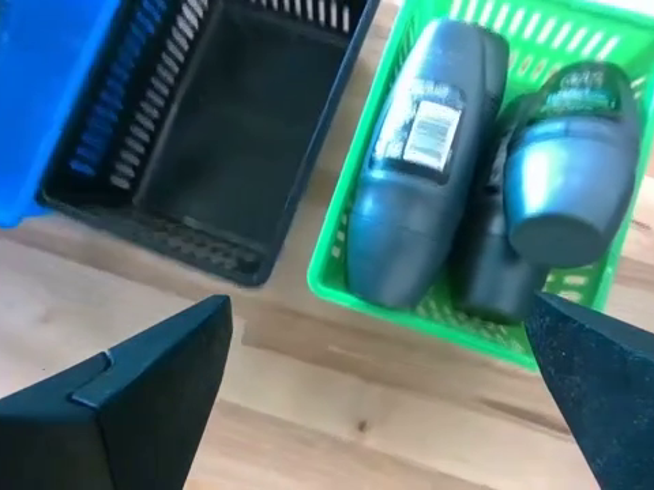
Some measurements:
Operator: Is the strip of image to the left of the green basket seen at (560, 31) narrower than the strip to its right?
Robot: no
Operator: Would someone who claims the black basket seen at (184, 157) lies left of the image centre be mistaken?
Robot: no
